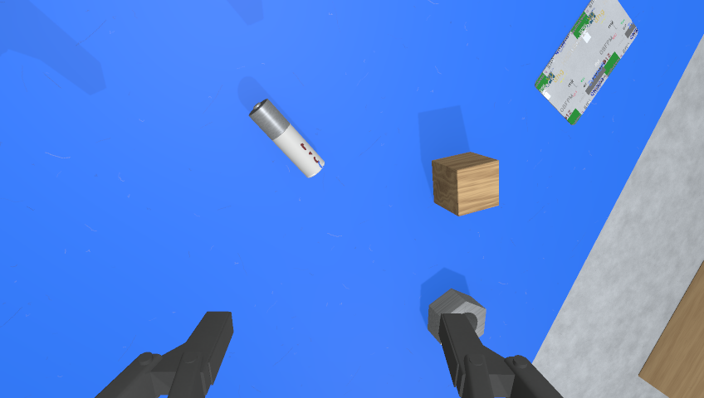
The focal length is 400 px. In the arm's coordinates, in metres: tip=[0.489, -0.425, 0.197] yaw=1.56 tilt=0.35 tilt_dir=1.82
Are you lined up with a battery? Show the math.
Battery: pixel (286, 138)
Spot straight below the gripper: (287, 232)
Error right in the image ≈ -0.002 m
Error up in the image ≈ 0.062 m
Image right, in the arm's axes = (cos(yaw), sin(yaw)) = (cos(1.56), sin(1.56)) = (0.011, 1.000)
Image up, in the arm's axes = (-sin(yaw), cos(yaw)) = (-1.000, 0.011)
Move = error right × image right + error up × image up = -0.002 × (0.011, 1.000) + 0.062 × (-1.000, 0.011) = (-0.062, -0.001) m
New position = tip + move = (0.489, -0.425) + (-0.062, -0.001) = (0.427, -0.426) m
Length of the move = √((-0.062)² + (-0.001)²) = 0.062 m
Lined up (within 0.02 m)? 0.062 ≥ 0.02, so no
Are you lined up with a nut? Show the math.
Nut: pixel (456, 305)
Spot straight below the gripper: (287, 232)
Error right in the image ≈ 0.120 m
Error up in the image ≈ -0.067 m
Image right, in the arm's axes = (cos(yaw), sin(yaw)) = (cos(1.56), sin(1.56)) = (0.011, 1.000)
Image up, in the arm's axes = (-sin(yaw), cos(yaw)) = (-1.000, 0.011)
Move = error right × image right + error up × image up = 0.120 × (0.011, 1.000) + (-0.067) × (-1.000, 0.011) = (0.068, 0.119) m
New position = tip + move = (0.489, -0.425) + (0.068, 0.119) = (0.557, -0.306) m
Length of the move = √(0.068² + 0.119²) = 0.137 m
Lined up (within 0.02 m)? 0.137 ≥ 0.02, so no
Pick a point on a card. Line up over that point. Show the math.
Card: pixel (586, 58)
Spot straight below the gripper: (287, 232)
Error right in the image ≈ 0.225 m
Error up in the image ≈ 0.110 m
Image right, in the arm's axes = (cos(yaw), sin(yaw)) = (cos(1.56), sin(1.56)) = (0.011, 1.000)
Image up, in the arm's axes = (-sin(yaw), cos(yaw)) = (-1.000, 0.011)
Move = error right × image right + error up × image up = 0.225 × (0.011, 1.000) + 0.110 × (-1.000, 0.011) = (-0.108, 0.226) m
New position = tip + move = (0.489, -0.425) + (-0.108, 0.226) = (0.381, -0.199) m
Length of the move = √((-0.108)² + 0.226²) = 0.250 m
Lined up already (within 0.02 m)? 0.250 ≥ 0.02, so no
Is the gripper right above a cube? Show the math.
Cube: pixel (466, 182)
Spot straight below the gripper: (287, 232)
Error right in the image ≈ 0.109 m
Error up in the image ≈ 0.032 m
Image right, in the arm's axes = (cos(yaw), sin(yaw)) = (cos(1.56), sin(1.56)) = (0.011, 1.000)
Image up, in the arm's axes = (-sin(yaw), cos(yaw)) = (-1.000, 0.011)
Move = error right × image right + error up × image up = 0.109 × (0.011, 1.000) + 0.032 × (-1.000, 0.011) = (-0.031, 0.109) m
New position = tip + move = (0.489, -0.425) + (-0.031, 0.109) = (0.458, -0.316) m
Length of the move = √((-0.031)² + 0.109²) = 0.113 m
Lined up (within 0.02 m)? 0.113 ≥ 0.02, so no
